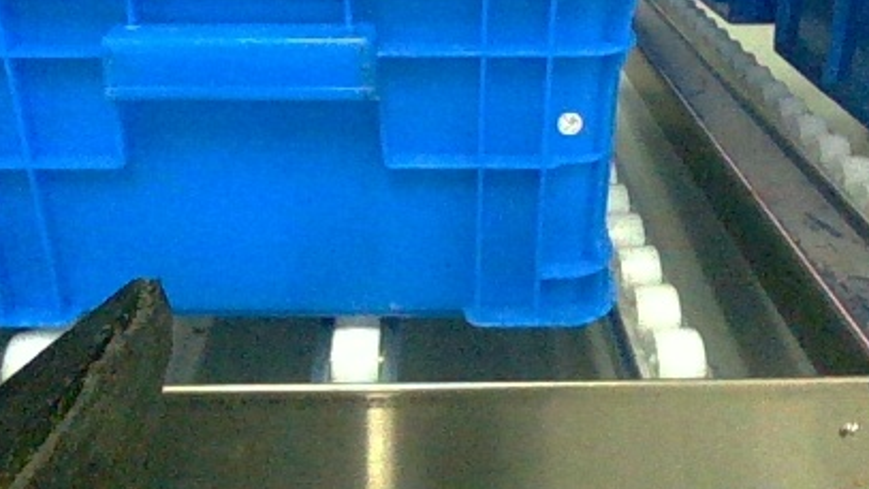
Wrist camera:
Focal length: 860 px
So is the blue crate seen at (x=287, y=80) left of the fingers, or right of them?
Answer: With the gripper as reference, the blue crate seen at (x=287, y=80) sits to the left.
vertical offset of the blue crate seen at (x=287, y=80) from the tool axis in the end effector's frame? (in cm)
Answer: In the gripper frame, the vertical correction needed to align with the blue crate seen at (x=287, y=80) is 8.0 centimetres down.
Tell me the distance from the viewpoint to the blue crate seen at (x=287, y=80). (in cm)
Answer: The distance between the lens and the blue crate seen at (x=287, y=80) is 32.5 centimetres.
